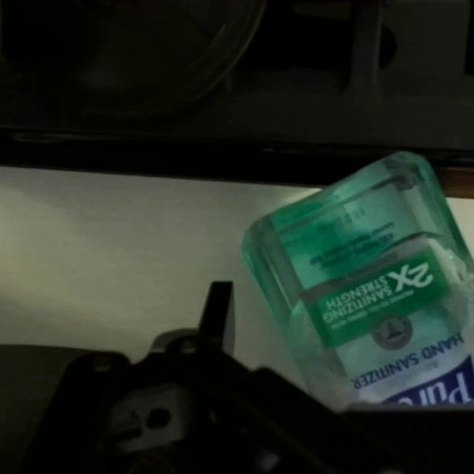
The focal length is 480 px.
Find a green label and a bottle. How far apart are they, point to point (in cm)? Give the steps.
Green label: at (405, 285), depth ≈ 14.8 cm
Bottle: at (358, 255), depth ≈ 15.0 cm
Gap across the image ≈ 1.7 cm
Depth gap = 15.0 − 14.8 = 0.2 cm
Straight-line distance = √(gap across the image² + depth gap²) = √(1.7² + 0.2²) = 1.7 cm
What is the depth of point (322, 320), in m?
0.15
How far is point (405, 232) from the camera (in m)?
0.15
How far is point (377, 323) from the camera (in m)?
0.15
